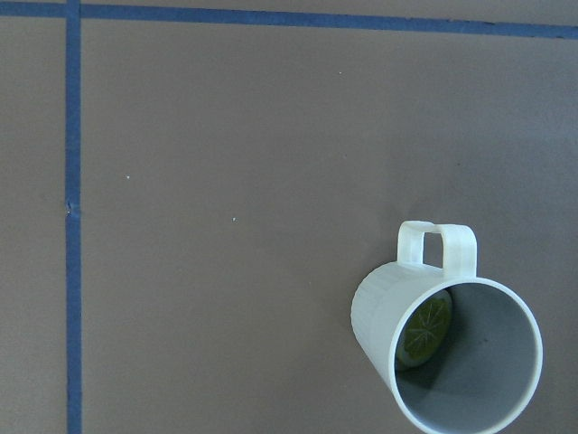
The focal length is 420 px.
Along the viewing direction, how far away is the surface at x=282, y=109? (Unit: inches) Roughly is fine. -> About 12 inches
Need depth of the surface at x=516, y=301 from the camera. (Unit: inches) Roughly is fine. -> About 9 inches
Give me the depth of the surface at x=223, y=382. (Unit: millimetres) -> About 301 millimetres
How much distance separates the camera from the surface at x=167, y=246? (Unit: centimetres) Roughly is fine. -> About 29 centimetres
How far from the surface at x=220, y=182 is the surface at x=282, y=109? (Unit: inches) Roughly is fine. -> About 3 inches
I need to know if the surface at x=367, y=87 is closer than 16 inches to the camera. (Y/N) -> Y
